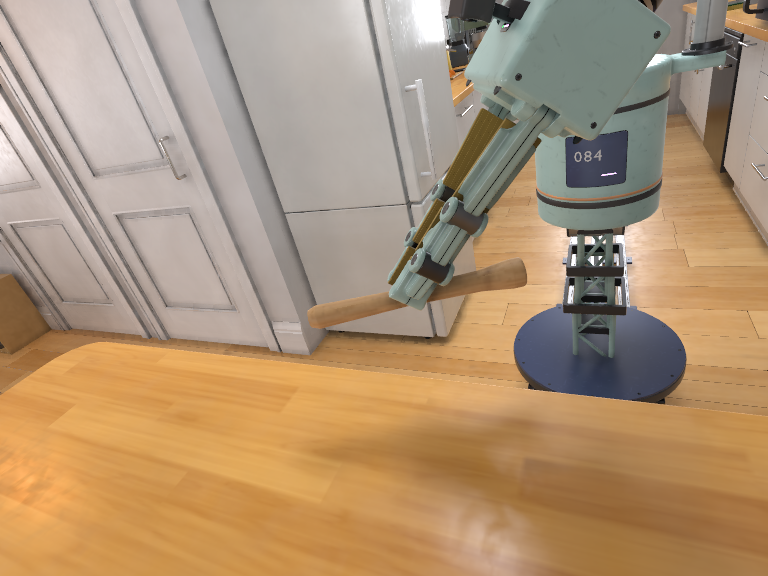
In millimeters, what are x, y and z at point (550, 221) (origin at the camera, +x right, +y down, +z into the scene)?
(433, -173, 1139)

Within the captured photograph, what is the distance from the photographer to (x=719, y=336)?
1.661 m

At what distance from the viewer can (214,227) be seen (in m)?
1.955

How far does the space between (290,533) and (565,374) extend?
1145 millimetres

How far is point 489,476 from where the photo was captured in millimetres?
365

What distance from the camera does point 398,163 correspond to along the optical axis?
5.269 ft

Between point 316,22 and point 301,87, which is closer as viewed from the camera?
point 316,22

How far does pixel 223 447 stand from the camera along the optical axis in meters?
0.463

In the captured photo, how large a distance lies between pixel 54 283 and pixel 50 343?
1.424 ft

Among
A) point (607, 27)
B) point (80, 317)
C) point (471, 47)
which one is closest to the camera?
point (607, 27)

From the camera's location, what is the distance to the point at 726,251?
2117mm

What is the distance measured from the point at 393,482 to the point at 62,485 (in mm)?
364

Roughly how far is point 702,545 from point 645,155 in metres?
0.908

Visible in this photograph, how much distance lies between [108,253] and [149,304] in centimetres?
34.6

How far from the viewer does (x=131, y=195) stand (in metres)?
2.053

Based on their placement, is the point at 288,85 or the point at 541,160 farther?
the point at 288,85

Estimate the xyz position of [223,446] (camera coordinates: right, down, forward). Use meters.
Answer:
(-0.170, 0.168, 0.464)

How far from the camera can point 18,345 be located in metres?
2.944

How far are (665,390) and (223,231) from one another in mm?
1720

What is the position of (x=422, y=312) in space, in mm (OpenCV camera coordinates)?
(170, 108, 1936)

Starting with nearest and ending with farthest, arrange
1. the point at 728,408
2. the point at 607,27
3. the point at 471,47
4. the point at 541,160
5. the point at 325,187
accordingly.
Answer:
the point at 607,27 → the point at 541,160 → the point at 728,408 → the point at 325,187 → the point at 471,47

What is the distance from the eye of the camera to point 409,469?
0.388 meters
